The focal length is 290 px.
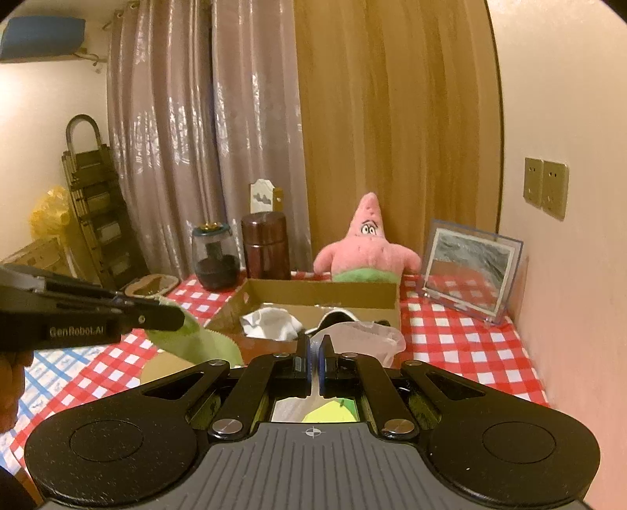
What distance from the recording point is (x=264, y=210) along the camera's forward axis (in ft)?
4.305

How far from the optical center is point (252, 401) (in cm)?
6.6

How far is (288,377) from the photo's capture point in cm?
9.0

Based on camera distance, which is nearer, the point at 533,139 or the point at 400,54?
the point at 533,139

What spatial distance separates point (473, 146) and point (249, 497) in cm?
74.4

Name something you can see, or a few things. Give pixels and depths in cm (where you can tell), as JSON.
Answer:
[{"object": "cloth", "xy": [200, 341]}, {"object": "clear plastic bag", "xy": [361, 337]}, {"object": "folded ladder", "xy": [98, 220], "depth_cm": 180.5}]

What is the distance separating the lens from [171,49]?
1.339 metres

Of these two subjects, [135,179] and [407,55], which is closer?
[407,55]

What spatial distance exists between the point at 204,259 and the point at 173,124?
1.433 m

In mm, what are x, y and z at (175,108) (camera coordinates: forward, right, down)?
(1541, -897, -1059)

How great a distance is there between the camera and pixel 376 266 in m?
0.602

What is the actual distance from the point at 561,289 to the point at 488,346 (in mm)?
177

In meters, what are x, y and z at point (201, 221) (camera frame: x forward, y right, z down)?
(1.839, -0.747, -0.330)

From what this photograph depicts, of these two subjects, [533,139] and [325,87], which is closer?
[533,139]

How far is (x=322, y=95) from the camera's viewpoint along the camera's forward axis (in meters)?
0.617

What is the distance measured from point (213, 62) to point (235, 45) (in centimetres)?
17.0

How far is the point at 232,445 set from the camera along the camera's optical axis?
0.163 feet

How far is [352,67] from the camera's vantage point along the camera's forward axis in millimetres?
567
